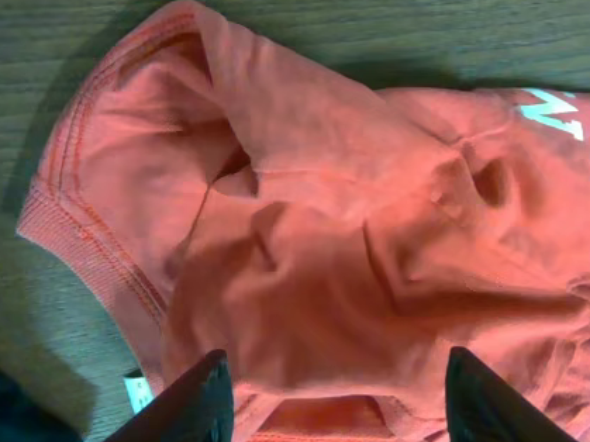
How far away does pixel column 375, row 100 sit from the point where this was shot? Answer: It's roughly 17.1 centimeters from the lens.
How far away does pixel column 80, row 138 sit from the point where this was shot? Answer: It's roughly 17.4 centimeters from the lens.
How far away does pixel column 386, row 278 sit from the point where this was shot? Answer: It's roughly 20.3 centimeters from the lens.
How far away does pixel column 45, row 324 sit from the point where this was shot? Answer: It's roughly 20.2 centimeters from the lens.
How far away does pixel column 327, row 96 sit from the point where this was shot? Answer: It's roughly 16.5 centimeters from the lens.
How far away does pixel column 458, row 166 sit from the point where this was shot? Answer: It's roughly 19.1 centimeters from the lens.
